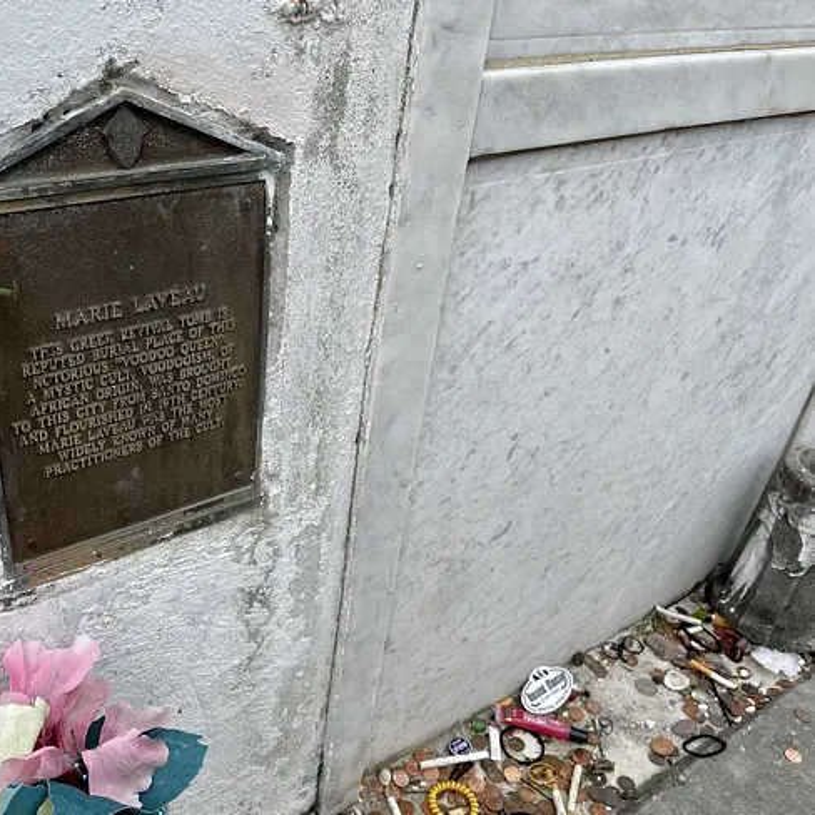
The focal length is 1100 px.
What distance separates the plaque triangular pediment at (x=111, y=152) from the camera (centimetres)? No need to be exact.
It's 101 cm away.

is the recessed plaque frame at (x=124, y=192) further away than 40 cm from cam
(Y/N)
Y

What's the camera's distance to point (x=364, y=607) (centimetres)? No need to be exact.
Around 153 cm.

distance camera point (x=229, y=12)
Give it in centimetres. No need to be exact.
Approximately 101 cm.

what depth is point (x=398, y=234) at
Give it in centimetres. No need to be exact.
Approximately 123 cm.

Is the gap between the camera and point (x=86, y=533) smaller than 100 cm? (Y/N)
N

